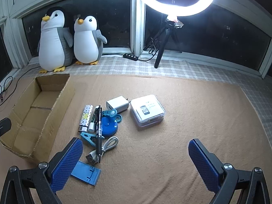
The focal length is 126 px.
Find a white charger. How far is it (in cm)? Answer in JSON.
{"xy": [118, 104], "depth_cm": 30.6}
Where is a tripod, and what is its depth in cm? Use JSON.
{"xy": [164, 44], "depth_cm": 42.9}
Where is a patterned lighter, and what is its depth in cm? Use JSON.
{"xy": [85, 118], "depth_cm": 29.3}
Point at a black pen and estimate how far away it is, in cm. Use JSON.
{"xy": [98, 132], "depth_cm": 25.1}
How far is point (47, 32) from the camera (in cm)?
36.8
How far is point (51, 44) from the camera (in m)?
0.397
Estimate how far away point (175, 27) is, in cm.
40.2
